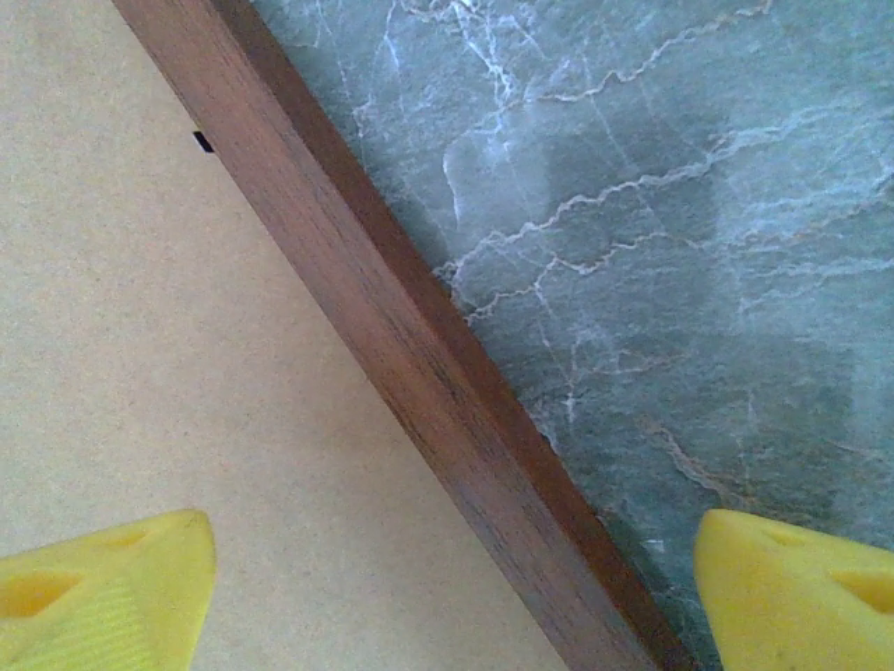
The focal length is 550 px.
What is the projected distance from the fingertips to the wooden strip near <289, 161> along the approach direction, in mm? About 27 mm.
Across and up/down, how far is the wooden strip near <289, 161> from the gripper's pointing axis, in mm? Move 28 mm left and 58 mm up.
